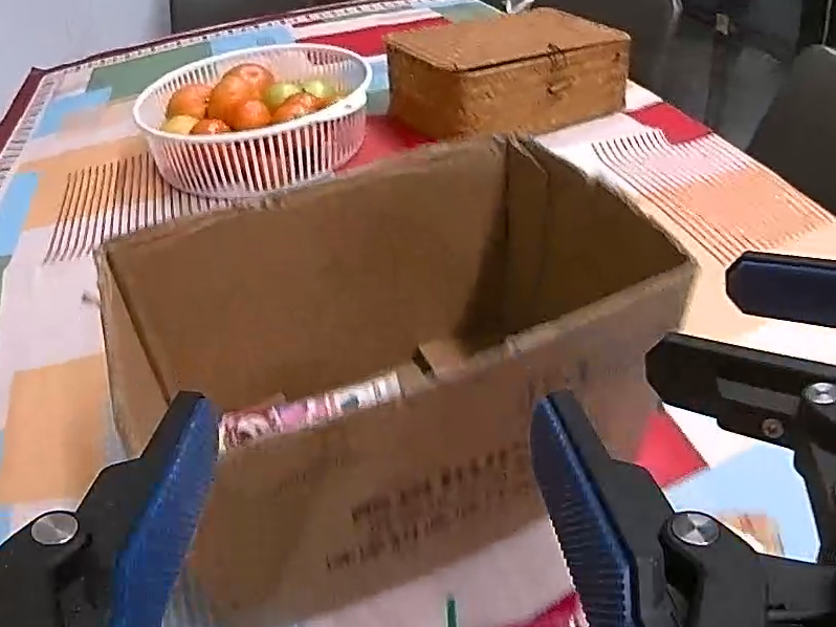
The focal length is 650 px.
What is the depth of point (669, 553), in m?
0.071
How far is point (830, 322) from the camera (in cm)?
14.4
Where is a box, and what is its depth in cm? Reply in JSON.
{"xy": [477, 267], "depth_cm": 39.1}
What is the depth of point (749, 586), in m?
0.061
